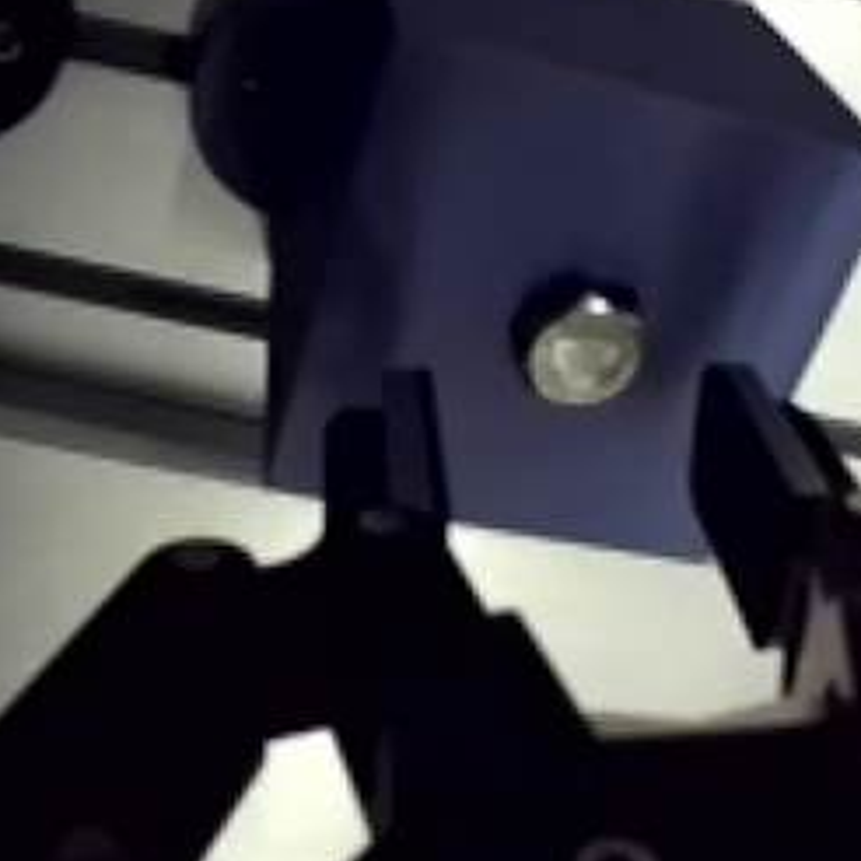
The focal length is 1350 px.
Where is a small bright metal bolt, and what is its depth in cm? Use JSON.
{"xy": [582, 358], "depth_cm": 18.6}
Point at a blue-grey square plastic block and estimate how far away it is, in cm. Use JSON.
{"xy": [547, 124], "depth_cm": 17.6}
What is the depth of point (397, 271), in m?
0.18
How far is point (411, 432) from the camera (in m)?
0.16
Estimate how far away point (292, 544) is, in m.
0.29
